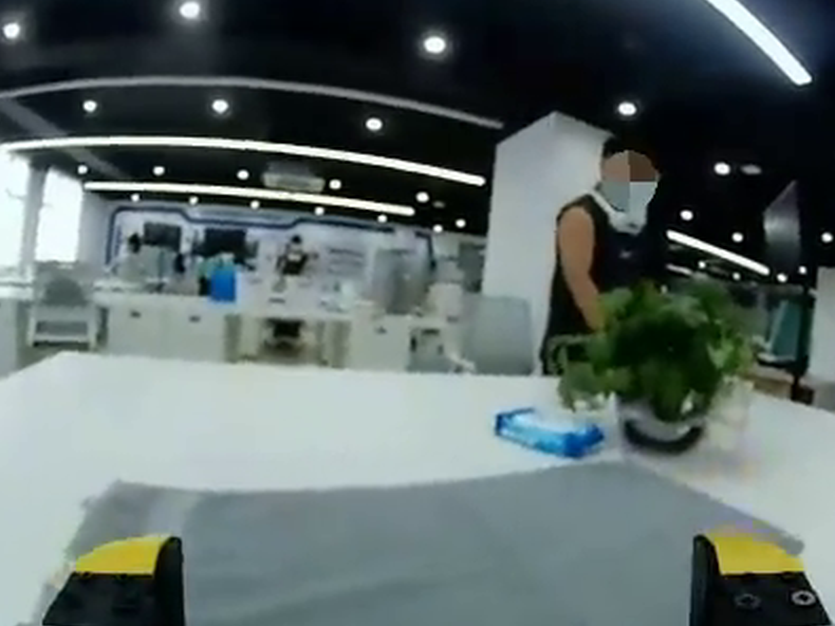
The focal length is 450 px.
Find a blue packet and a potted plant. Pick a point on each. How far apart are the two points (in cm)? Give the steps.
Blue packet: pixel (525, 426), depth ≈ 71.6 cm
Potted plant: pixel (671, 347), depth ≈ 65.1 cm
Gap across the image ≈ 26.5 cm
Depth gap = 71.6 - 65.1 = 6.5 cm
Total distance = sqrt(gap across the image^2 + depth gap^2) = sqrt(26.5^2 + 6.5^2) = 27.3 cm
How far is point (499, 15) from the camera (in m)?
2.346
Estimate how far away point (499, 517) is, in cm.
45.3
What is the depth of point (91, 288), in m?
2.080
